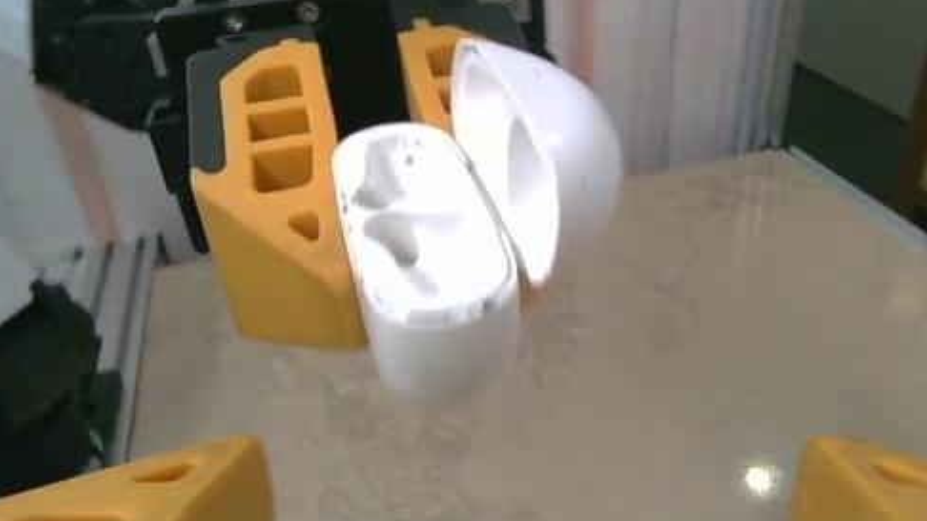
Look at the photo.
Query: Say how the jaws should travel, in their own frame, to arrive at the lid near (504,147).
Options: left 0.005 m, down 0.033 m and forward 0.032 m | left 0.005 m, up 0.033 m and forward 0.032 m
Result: left 0.005 m, up 0.033 m and forward 0.032 m
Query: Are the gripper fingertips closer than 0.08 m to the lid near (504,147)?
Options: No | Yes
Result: Yes
